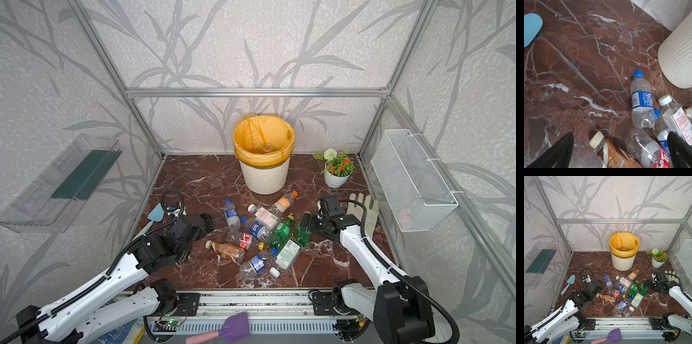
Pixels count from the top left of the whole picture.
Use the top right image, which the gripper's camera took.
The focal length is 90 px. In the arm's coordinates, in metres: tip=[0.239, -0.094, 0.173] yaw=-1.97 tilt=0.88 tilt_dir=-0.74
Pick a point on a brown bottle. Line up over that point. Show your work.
Brown bottle: at (614, 155)
Spot straight below the gripper: (594, 128)
Error right in the image ≈ 0.040 m
Error up in the image ≈ -0.051 m
Image right, in the arm's axes = (cos(yaw), sin(yaw)) = (cos(-1.97), sin(-1.97)) = (-0.389, -0.921)
Image up, in the arm's axes = (-sin(yaw), cos(yaw)) = (0.921, -0.389)
Move = error right × image right + error up × image up = 0.040 × (-0.389, -0.921) + (-0.051) × (0.921, -0.389) = (-0.063, -0.017) m
New position = tip + move = (0.239, -0.094) + (-0.063, -0.017) = (0.176, -0.111) m
Length of the move = √((-0.063)² + (-0.017)²) = 0.065 m
Lined up already (within 0.02 m)? 0.065 ≥ 0.02, so no
